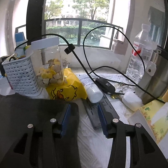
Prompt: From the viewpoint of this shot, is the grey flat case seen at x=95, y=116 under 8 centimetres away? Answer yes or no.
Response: no

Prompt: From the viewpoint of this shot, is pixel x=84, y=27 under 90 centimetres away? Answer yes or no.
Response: no

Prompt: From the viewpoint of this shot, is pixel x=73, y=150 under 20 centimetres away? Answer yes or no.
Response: yes

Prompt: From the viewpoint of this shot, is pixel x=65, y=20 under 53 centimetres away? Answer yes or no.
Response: no

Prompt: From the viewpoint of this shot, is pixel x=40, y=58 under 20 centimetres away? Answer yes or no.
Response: yes

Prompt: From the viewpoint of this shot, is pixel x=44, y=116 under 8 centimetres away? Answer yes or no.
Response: no

